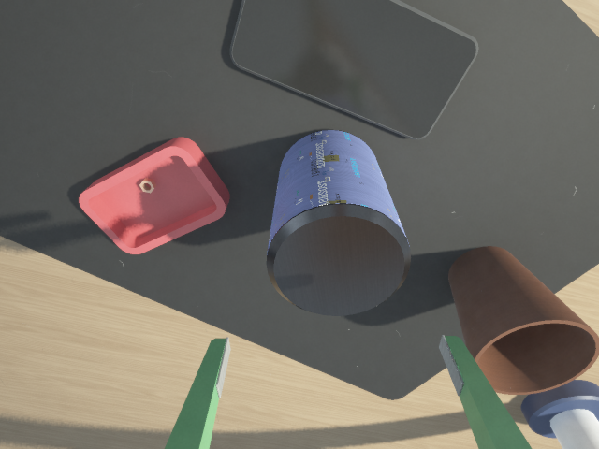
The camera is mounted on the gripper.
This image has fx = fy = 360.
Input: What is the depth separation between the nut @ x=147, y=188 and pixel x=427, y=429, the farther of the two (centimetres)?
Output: 20
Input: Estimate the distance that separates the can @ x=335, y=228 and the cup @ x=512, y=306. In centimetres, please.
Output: 16
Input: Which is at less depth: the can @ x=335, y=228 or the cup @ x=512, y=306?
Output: can
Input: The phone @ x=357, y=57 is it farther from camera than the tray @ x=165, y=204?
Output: No
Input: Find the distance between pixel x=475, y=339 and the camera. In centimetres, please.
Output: 25
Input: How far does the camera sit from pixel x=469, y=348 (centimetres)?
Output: 26
